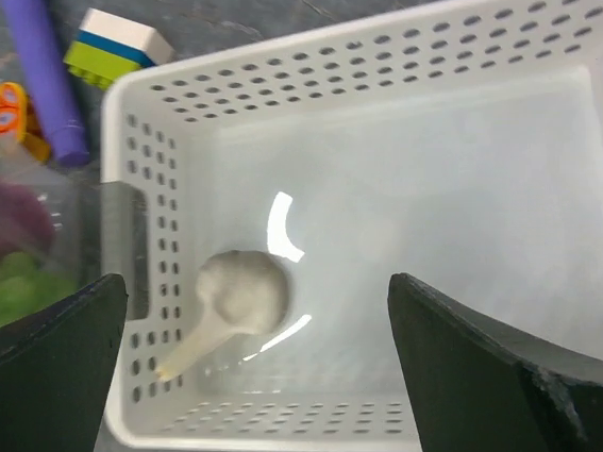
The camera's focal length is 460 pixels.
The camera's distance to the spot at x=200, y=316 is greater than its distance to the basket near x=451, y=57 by 49mm.
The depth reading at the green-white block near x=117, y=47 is 333mm.
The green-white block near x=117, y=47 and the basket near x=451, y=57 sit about 235mm from each other.
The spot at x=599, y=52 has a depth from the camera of 272mm.
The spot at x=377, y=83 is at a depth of 290mm.
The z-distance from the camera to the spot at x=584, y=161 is 283mm.
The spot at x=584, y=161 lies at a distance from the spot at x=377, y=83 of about 129mm.
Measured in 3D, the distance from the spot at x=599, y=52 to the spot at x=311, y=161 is 175mm.
